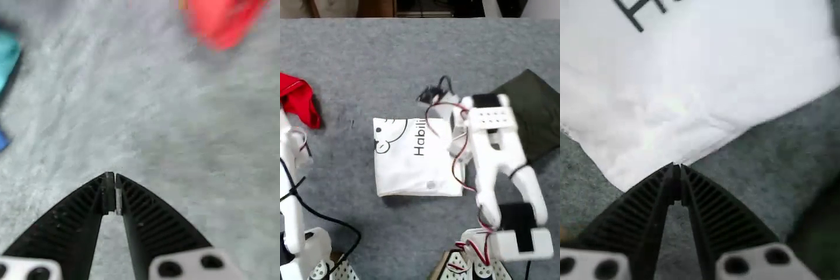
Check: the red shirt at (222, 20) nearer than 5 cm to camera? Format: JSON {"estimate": false}
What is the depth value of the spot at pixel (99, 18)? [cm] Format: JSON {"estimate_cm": 12.9}
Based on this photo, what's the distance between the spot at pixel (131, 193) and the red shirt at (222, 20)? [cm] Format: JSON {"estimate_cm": 8.5}
